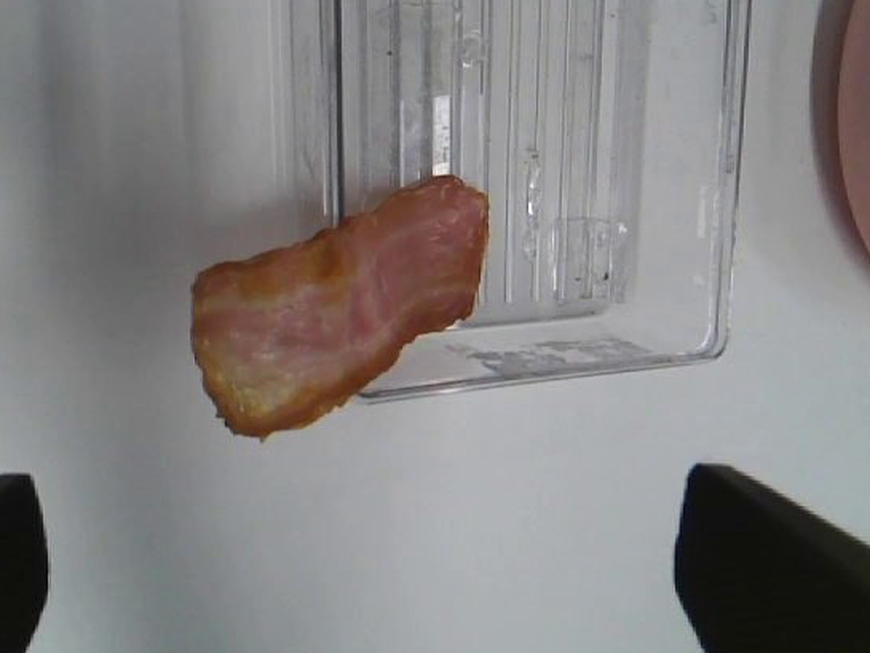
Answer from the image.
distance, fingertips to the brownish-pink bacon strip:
8.0cm
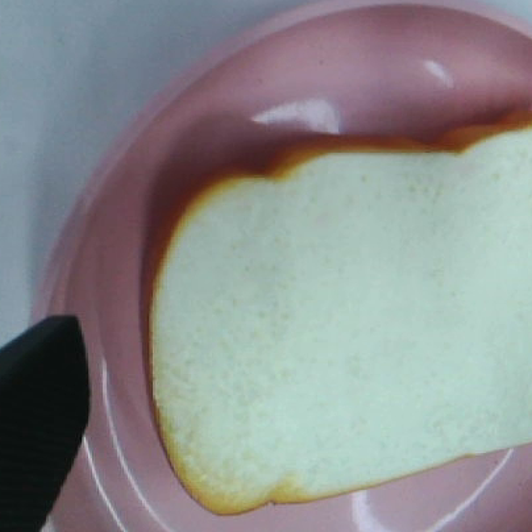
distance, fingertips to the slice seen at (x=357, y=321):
6.6cm
